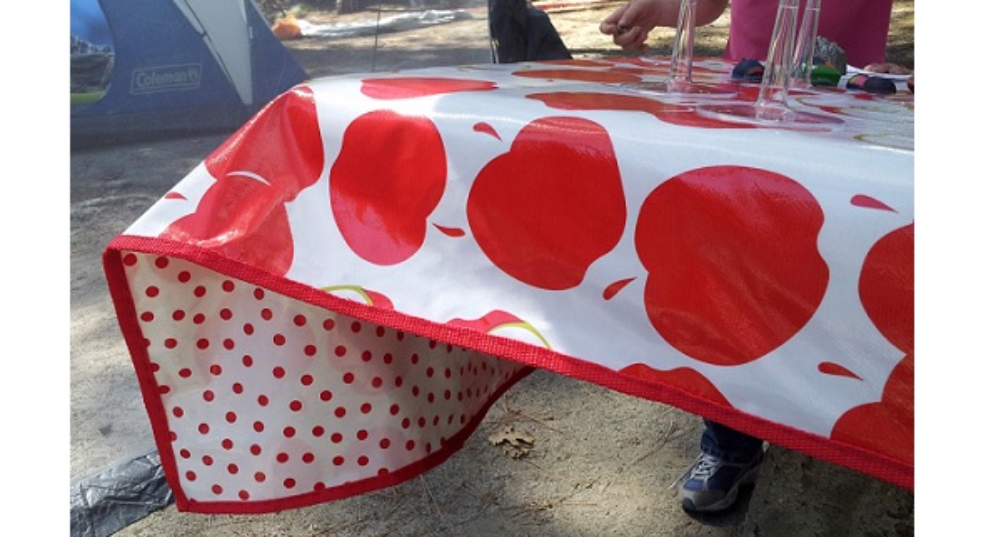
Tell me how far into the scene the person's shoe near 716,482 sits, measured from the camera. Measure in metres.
2.76
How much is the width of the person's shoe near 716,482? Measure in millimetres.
110
